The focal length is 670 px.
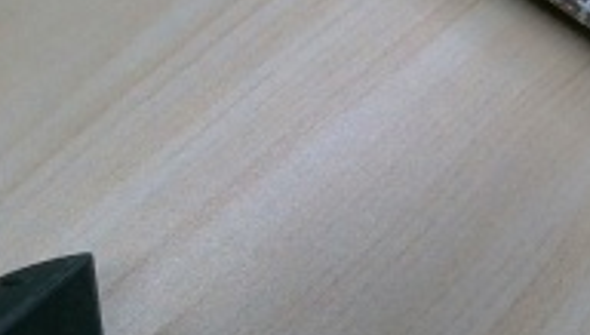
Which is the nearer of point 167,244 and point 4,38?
point 167,244

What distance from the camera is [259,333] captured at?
0.102 m

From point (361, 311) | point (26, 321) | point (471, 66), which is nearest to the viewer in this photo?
point (26, 321)

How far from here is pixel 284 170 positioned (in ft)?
0.385

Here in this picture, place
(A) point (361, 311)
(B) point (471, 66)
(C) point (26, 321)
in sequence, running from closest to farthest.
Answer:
(C) point (26, 321) < (A) point (361, 311) < (B) point (471, 66)

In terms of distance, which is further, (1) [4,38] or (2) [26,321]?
(1) [4,38]

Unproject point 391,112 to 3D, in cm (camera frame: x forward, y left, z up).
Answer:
(12.2, -1.8, 1.0)

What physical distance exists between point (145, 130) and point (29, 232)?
0.026 m

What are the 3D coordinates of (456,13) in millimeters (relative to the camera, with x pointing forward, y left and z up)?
(133, -32, 30)

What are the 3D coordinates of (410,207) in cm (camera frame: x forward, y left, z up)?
(11.1, -2.0, -0.7)

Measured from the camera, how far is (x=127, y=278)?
10.9 centimetres

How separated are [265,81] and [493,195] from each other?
47mm

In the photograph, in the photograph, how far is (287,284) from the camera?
106 mm

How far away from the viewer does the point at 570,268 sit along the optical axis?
0.336 ft

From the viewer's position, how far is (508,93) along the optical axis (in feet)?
0.399

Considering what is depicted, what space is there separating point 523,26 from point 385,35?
27 millimetres

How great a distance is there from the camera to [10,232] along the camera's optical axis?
116 mm

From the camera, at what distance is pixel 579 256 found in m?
0.103

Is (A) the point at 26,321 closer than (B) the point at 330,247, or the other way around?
(A) the point at 26,321

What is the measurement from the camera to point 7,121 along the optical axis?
0.420 ft

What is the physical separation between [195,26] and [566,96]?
7.3 centimetres
